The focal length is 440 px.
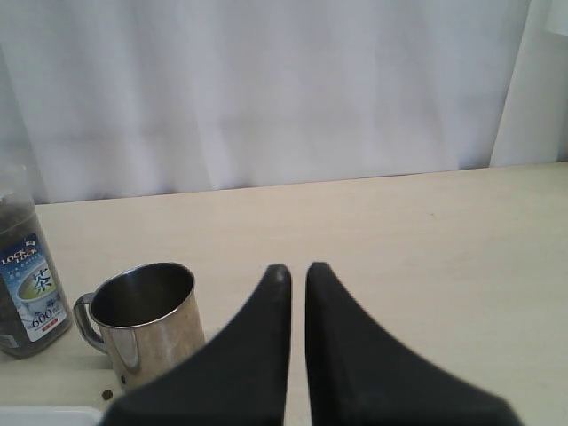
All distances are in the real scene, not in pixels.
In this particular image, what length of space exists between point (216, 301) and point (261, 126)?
30.6 cm

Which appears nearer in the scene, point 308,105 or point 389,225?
point 389,225

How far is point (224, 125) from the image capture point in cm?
67.3

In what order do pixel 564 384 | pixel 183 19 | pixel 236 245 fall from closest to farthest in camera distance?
pixel 564 384 → pixel 236 245 → pixel 183 19

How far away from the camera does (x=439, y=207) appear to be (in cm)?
60.3

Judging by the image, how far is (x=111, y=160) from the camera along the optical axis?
0.708 meters

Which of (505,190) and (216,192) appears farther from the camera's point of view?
(216,192)

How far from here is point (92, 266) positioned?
0.546 meters

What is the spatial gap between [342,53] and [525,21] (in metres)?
0.258

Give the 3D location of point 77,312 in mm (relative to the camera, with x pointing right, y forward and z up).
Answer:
(-176, 378, -101)

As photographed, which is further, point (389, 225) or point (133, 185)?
point (133, 185)

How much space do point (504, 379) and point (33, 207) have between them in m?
0.420

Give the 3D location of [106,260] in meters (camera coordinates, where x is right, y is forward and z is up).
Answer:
(-0.223, 0.556, -0.082)

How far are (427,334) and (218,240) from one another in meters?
0.286

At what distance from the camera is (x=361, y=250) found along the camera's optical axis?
52.3 cm

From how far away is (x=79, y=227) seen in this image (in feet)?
2.128

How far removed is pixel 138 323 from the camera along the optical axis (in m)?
0.395

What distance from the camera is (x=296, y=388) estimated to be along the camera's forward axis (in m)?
0.351

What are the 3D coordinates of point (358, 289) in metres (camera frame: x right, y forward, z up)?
(0.079, 0.457, -0.098)

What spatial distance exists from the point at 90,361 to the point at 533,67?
0.682m

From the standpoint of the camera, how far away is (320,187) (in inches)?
27.29

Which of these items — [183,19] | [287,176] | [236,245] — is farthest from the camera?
[287,176]

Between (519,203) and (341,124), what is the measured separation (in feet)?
0.881
